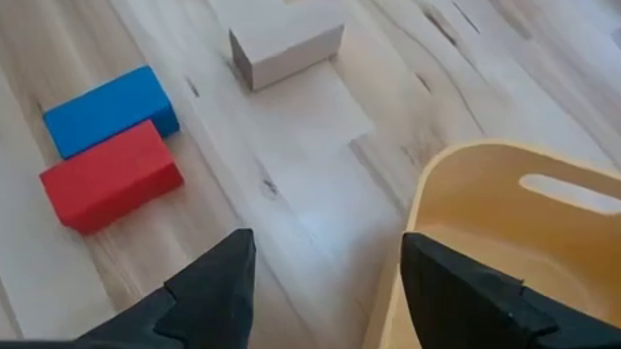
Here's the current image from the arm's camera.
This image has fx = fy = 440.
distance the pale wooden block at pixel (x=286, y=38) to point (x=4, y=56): 17.3cm
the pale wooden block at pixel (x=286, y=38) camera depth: 24.5cm
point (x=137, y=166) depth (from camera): 21.3cm
